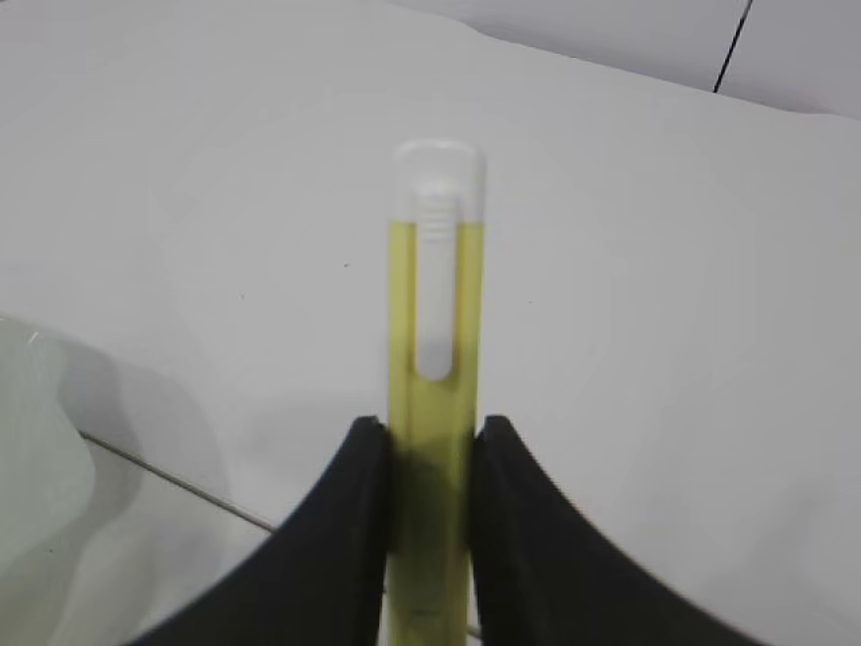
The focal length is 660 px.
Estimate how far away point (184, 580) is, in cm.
26.5
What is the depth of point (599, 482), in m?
0.314
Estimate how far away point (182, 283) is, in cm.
39.3
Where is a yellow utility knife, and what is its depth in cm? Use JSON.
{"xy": [437, 228], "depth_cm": 9.8}
